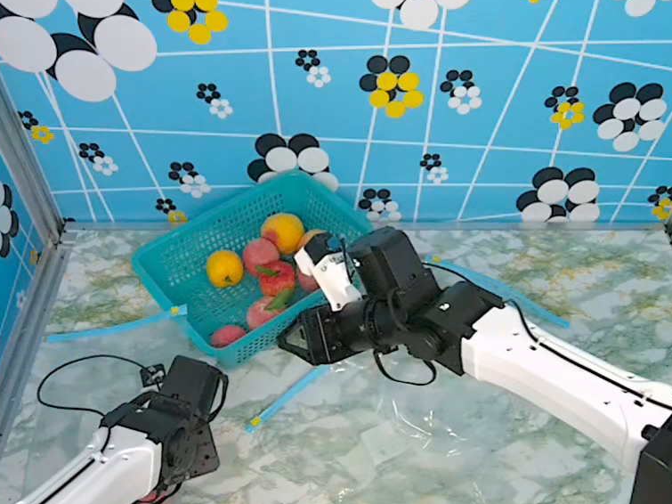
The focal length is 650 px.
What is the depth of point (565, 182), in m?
1.200
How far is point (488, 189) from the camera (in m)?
1.216
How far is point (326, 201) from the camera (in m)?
1.144
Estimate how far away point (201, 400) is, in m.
0.733
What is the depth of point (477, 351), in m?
0.594
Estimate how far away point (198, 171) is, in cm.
118.2
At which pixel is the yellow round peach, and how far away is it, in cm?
(225, 267), 110.2 cm
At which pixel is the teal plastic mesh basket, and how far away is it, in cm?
(177, 264), 110.4 cm
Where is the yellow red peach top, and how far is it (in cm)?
(282, 230), 114.2 cm
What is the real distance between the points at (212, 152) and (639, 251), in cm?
78.7
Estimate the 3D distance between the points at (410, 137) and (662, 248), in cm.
51.3
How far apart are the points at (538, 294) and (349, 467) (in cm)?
45.8
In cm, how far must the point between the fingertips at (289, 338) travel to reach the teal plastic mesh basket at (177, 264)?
35.7
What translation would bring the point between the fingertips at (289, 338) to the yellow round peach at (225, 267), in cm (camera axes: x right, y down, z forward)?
-12.3, -9.8, 27.1
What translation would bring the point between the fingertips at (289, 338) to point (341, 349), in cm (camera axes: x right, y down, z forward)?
6.4, 0.6, -8.1
